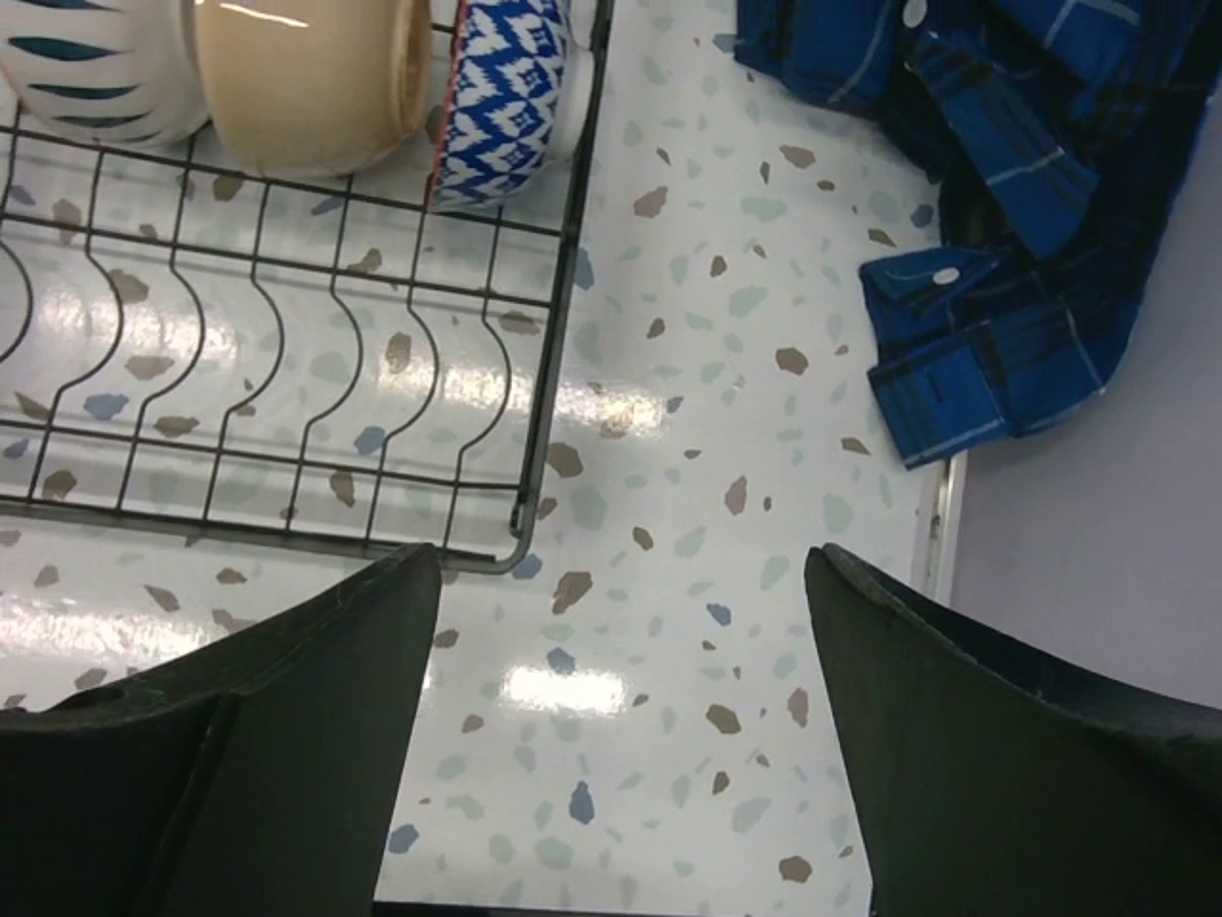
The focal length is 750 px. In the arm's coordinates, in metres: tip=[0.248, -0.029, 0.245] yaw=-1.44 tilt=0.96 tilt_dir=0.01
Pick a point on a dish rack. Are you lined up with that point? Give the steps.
Dish rack: pixel (287, 363)
Going straight down, the gripper lands at: (545, 539)
Error right in the picture ≈ -0.126 m
Error up in the picture ≈ 0.085 m
Picture right, in the arm's axes = (cos(yaw), sin(yaw)) = (cos(-1.44), sin(-1.44)) = (0.130, -0.991)
Picture up, in the arm's axes = (-sin(yaw), cos(yaw)) = (0.991, 0.130)
Move = error right · picture right + error up · picture up = -0.126 · (0.130, -0.991) + 0.085 · (0.991, 0.130) = (0.068, 0.136) m
Target = tip + move = (0.248, -0.029) + (0.068, 0.136) = (0.316, 0.107) m
Length of the move = √(0.068² + 0.136²) = 0.152 m
Lined up (within 0.02 m)? 0.152 ≥ 0.02, so no
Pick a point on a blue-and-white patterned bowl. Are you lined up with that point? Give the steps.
Blue-and-white patterned bowl: pixel (520, 90)
Going straight down, the gripper lands at: (545, 539)
Error right in the picture ≈ -0.017 m
Error up in the picture ≈ 0.169 m
Picture right, in the arm's axes = (cos(yaw), sin(yaw)) = (cos(-1.44), sin(-1.44)) = (0.130, -0.991)
Picture up, in the arm's axes = (-sin(yaw), cos(yaw)) = (0.991, 0.130)
Move = error right · picture right + error up · picture up = -0.017 · (0.130, -0.991) + 0.169 · (0.991, 0.130) = (0.165, 0.039) m
Target = tip + move = (0.248, -0.029) + (0.165, 0.039) = (0.413, 0.010) m
Length of the move = √(0.165² + 0.039²) = 0.170 m
Lined up (within 0.02 m)? 0.170 ≥ 0.02, so no
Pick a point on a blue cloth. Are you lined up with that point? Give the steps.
Blue cloth: pixel (1054, 113)
Going straight down, the gripper lands at: (545, 539)
Error right in the picture ≈ 0.207 m
Error up in the picture ≈ 0.180 m
Picture right, in the arm's axes = (cos(yaw), sin(yaw)) = (cos(-1.44), sin(-1.44)) = (0.130, -0.991)
Picture up, in the arm's axes = (-sin(yaw), cos(yaw)) = (0.991, 0.130)
Move = error right · picture right + error up · picture up = 0.207 · (0.130, -0.991) + 0.180 · (0.991, 0.130) = (0.205, -0.182) m
Target = tip + move = (0.248, -0.029) + (0.205, -0.182) = (0.453, -0.211) m
Length of the move = √(0.205² + (-0.182)²) = 0.274 m
Lined up (within 0.02 m)? 0.274 ≥ 0.02, so no
